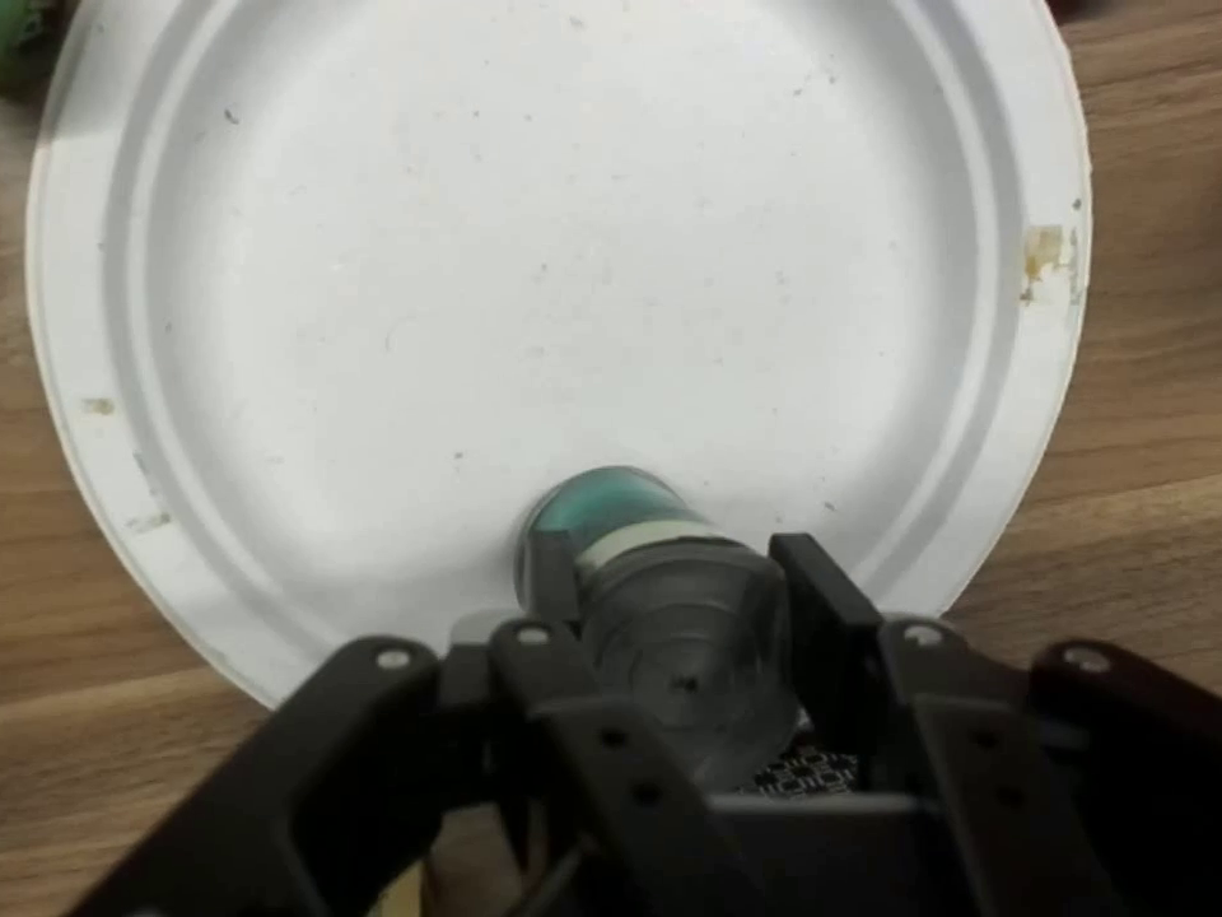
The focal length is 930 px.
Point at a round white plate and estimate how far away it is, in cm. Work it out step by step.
Position in the image: (469, 250)
Opposite edges: (37, 351), (1073, 351)
Apparent span = 1073 - 37 = 1036 px
True span: about 21.7 cm
Depth = focal length * true span / apparent span = 930 * 21.7 / 1036 = 19.5 cm
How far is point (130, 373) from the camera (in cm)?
19.1
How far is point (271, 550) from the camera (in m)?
0.20
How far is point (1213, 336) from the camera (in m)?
0.22
